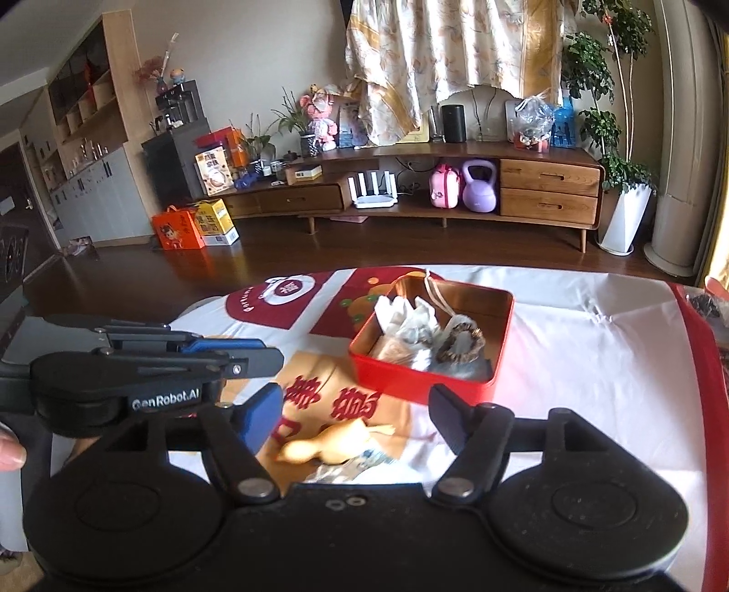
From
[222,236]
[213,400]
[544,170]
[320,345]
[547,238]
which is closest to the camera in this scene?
[213,400]

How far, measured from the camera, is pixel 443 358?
1.287 ft

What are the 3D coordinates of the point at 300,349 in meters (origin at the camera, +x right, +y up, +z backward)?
(-0.090, -0.061, -0.522)

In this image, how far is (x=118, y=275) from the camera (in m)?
2.292

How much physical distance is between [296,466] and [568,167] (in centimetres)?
158.4

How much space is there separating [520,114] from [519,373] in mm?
1459

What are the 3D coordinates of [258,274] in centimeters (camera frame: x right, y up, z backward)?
(-54.9, 20.0, -180.4)

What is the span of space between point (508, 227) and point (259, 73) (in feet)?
6.039

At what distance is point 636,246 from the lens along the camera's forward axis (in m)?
1.392

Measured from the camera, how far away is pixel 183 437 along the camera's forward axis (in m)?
0.080

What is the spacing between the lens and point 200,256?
2.163 m

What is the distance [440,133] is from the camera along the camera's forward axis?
1.644 meters

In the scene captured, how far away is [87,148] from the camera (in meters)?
2.522

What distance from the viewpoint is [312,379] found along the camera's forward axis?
46.3 cm

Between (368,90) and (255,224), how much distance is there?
126.6 centimetres

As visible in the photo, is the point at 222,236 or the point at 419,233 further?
the point at 222,236

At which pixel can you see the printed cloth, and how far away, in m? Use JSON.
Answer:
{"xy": [592, 364], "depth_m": 0.388}

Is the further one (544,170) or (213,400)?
(544,170)
